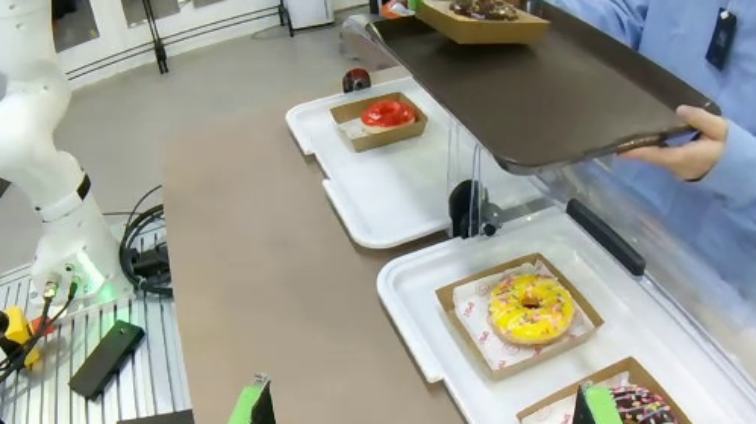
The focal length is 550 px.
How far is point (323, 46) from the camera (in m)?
3.840
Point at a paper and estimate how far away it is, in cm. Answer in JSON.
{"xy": [503, 355], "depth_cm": 57.1}
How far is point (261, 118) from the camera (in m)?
1.034
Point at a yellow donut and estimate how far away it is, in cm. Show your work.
Location: (529, 306)
Edge pixels: (488, 310), (573, 310)
Size in the image = 573 - 488 = 85 px
Physical size ~ 9.4 cm
Depth = focal length * physical size / size in the image = 550 * 9.4 / 85 = 60.8 cm
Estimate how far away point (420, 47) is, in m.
0.667
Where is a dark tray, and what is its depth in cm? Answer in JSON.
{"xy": [570, 97], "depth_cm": 53.5}
